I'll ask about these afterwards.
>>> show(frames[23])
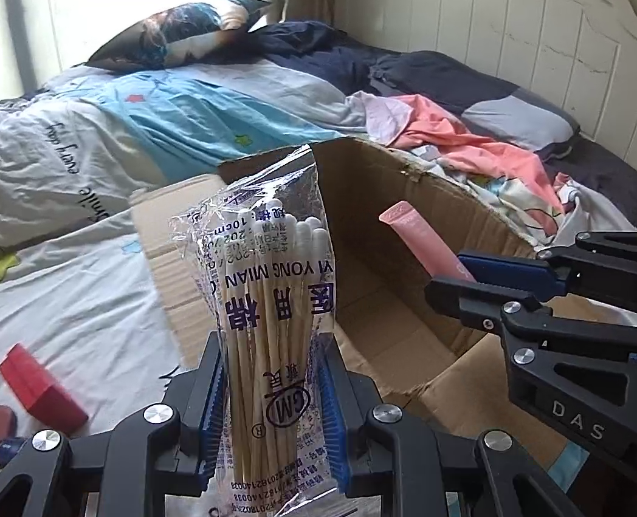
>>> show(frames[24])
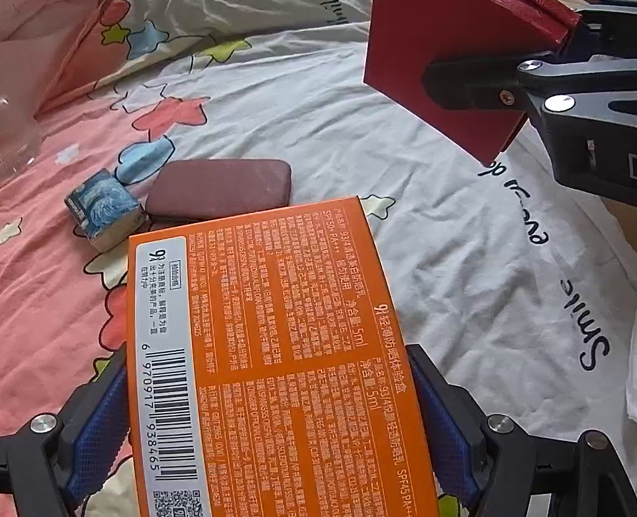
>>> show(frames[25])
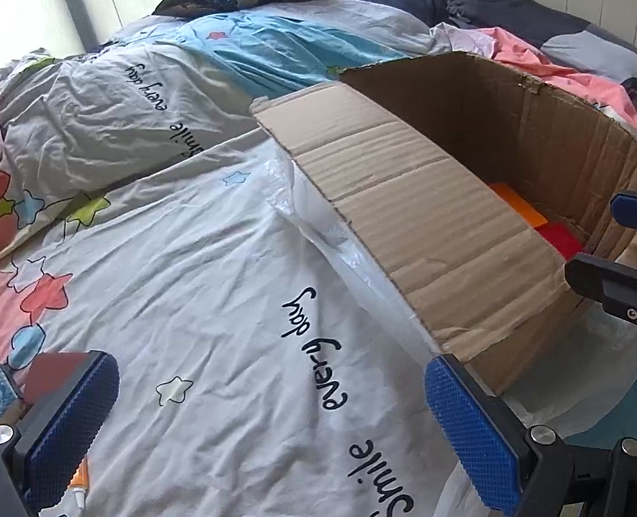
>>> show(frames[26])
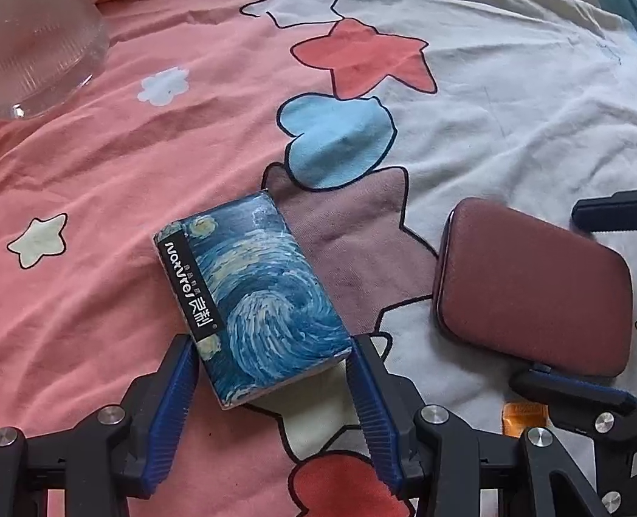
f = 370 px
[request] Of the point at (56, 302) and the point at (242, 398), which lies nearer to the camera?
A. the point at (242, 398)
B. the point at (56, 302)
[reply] A
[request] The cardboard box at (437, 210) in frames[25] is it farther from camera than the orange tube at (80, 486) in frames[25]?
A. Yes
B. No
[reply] B
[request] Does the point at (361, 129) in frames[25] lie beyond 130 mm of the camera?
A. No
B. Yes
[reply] B
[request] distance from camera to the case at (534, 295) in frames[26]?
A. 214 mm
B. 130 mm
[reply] B
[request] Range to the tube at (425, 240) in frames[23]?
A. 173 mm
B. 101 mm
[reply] A
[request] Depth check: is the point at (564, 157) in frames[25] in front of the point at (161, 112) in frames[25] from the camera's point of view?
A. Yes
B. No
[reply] A
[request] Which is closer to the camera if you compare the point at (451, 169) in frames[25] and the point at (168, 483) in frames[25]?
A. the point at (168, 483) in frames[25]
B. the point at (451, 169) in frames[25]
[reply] B
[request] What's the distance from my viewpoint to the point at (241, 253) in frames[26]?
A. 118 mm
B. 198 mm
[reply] A
